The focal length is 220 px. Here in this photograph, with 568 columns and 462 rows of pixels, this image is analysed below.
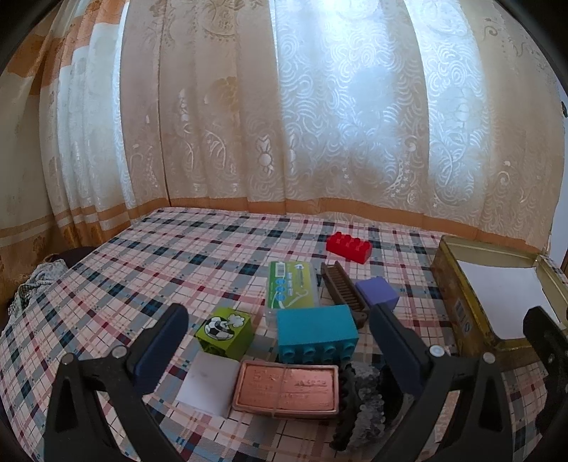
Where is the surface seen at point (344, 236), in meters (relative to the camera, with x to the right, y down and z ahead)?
(0.100, -0.011, 0.316)

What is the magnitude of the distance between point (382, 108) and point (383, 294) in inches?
11.87

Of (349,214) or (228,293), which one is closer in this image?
(228,293)

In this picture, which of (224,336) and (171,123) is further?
(171,123)

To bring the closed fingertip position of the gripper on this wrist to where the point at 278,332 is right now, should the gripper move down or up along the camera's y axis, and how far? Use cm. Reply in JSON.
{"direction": "down", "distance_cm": 3.4}

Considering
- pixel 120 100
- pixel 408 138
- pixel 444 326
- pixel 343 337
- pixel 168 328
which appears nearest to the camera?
pixel 168 328

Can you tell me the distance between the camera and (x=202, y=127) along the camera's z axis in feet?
1.27

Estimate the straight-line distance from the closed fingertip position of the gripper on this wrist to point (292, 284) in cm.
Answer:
8.4

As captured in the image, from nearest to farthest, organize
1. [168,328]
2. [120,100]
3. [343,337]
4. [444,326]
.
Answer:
[168,328], [343,337], [444,326], [120,100]

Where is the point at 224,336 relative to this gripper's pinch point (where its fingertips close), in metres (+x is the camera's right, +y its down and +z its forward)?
(-0.041, 0.037, 0.023)

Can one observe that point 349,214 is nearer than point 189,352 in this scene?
No

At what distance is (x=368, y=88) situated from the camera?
283mm

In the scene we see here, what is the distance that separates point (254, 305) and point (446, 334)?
21.4 cm

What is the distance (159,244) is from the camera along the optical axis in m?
0.35

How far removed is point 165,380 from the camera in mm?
140

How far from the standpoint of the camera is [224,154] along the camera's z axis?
1.350ft

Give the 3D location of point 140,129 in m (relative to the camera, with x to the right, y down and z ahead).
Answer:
(-0.337, -0.278, 0.398)

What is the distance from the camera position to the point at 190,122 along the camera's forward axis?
1.266ft

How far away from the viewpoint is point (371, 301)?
198 mm

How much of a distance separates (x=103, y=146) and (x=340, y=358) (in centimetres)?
72.1

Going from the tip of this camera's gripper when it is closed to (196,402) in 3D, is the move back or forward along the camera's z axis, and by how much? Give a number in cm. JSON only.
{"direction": "back", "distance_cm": 2.0}

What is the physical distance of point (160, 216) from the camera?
0.47m

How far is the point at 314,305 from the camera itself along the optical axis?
18.9cm

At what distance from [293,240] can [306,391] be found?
0.820 feet

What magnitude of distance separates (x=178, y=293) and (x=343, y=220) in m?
0.31

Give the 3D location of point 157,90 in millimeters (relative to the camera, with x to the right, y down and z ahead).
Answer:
(-282, -357, 355)

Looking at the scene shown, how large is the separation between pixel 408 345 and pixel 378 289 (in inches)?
6.12
